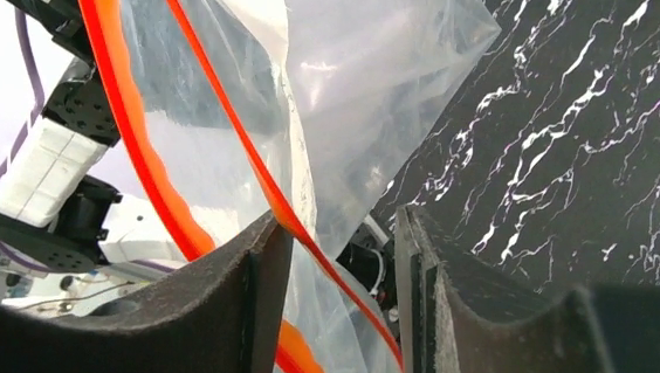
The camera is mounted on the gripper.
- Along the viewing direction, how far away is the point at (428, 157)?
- I'd estimate 66.4 centimetres.
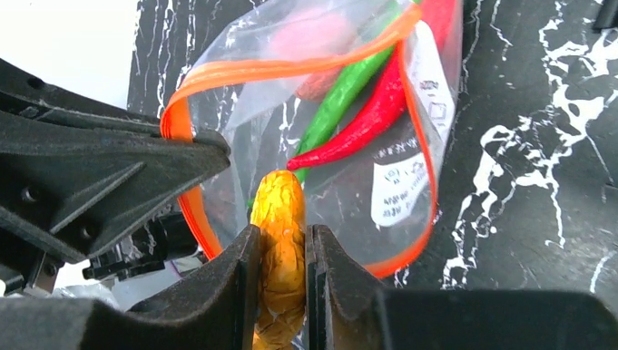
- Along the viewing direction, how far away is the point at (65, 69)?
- I'd estimate 60.2 centimetres.
